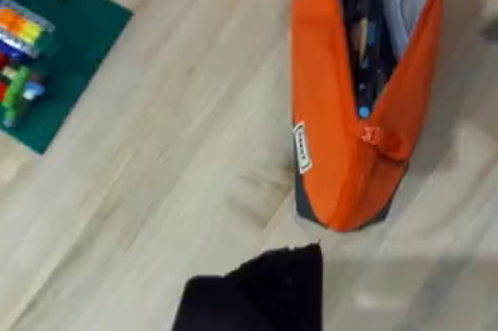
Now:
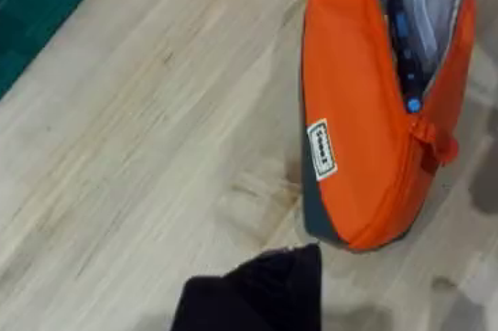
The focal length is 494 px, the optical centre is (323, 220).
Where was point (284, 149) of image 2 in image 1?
[283, 143]
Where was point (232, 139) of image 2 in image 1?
[242, 136]
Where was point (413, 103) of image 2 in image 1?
[363, 111]
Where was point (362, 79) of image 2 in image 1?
[327, 88]
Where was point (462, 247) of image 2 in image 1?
[438, 226]
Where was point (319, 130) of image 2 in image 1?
[300, 131]
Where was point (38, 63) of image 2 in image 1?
[95, 81]
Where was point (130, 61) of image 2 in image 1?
[162, 74]
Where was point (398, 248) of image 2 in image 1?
[379, 227]
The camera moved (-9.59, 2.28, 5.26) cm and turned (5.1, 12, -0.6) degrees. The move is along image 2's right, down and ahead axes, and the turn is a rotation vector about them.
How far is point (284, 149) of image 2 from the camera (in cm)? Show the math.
Match in image 1: (283, 143)
Lens distortion: small
Corrected for the turn = (283, 143) rotated by (-5.1, -12, 0.6) degrees = (177, 185)
Shift in x = 177 - 284 = -107 px
Pixels from centre = 177 - 323 = -146 px
Depth = (focal length · move right - pixels from centre · move ahead) / shift = (494 · (-9.59) - (-146) · 5.26) / (-107) = (-4737.46 - (-767.96)) / (-107) = -3969.5 / (-107) = 37.1 cm
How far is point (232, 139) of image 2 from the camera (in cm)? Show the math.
Match in image 1: (242, 136)
Lens distortion: small
Corrected for the turn = (242, 136) rotated by (-5.1, -12, 0.6) degrees = (133, 176)
Shift in x = 133 - 232 = -99 px
Pixels from centre = 133 - 323 = -190 px
Depth = (focal length · move right - pixels from centre · move ahead) / shift = (494 · (-9.59) - (-190) · 5.26) / (-99) = (-4737.46 - (-999.4)) / (-99) = -3738.06 / (-99) = 37.8 cm
